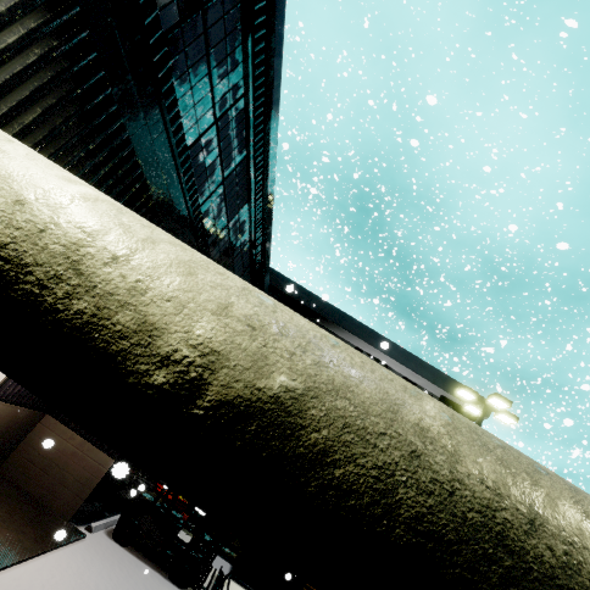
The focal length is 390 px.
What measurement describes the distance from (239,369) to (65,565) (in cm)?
788

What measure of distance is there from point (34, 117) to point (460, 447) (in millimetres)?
3743

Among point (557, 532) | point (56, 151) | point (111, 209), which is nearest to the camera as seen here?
point (557, 532)

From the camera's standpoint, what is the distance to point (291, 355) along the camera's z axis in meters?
1.64

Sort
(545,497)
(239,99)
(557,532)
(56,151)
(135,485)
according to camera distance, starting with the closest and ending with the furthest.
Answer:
(557,532)
(545,497)
(56,151)
(239,99)
(135,485)

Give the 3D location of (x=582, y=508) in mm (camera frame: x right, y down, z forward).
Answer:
(1215, 907, 1547)

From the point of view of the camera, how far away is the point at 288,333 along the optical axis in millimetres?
1726

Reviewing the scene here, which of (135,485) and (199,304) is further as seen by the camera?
(135,485)

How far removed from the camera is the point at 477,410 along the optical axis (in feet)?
51.6

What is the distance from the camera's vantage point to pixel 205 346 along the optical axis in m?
1.58

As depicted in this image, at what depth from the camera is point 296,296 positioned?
703 inches

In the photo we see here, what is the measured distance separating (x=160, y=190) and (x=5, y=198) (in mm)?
3455

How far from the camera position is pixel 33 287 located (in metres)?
1.64

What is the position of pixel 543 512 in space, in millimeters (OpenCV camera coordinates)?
(987, 868, 1459)

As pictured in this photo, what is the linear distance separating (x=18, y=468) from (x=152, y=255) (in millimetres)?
9696

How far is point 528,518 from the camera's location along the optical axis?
142 cm

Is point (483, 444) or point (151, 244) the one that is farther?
point (151, 244)

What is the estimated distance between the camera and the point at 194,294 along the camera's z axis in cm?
171

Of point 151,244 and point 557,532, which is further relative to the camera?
point 151,244

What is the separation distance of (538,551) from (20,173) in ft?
8.96

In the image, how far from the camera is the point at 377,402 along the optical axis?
160 cm

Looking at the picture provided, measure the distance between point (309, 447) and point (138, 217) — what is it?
57.6 inches

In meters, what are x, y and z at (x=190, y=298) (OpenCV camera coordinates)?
(-0.45, 0.02, 1.69)
